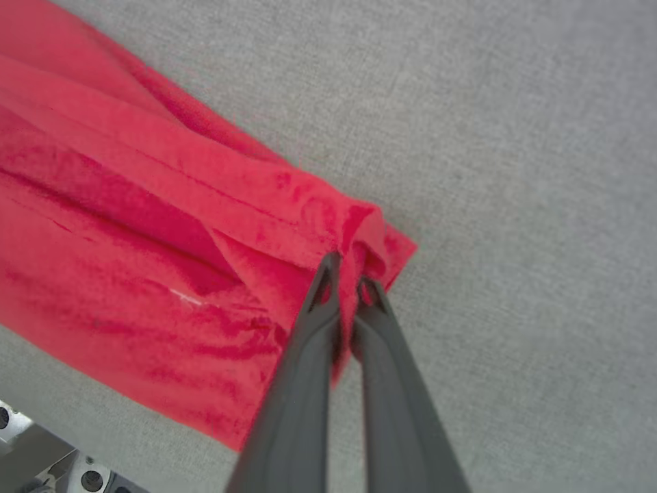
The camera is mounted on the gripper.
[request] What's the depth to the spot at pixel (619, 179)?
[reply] 14.9 centimetres
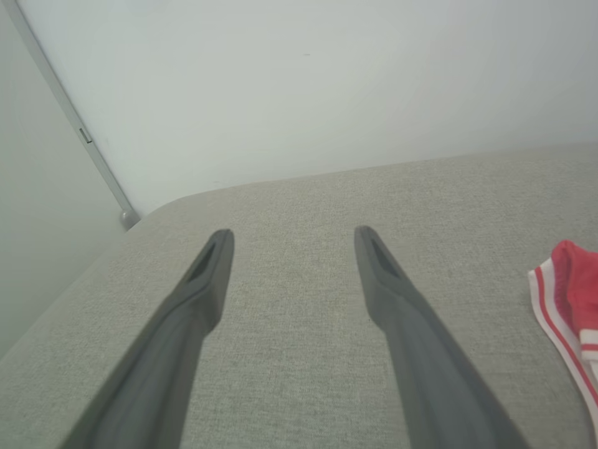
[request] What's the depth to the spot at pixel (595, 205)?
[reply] 26.2 centimetres
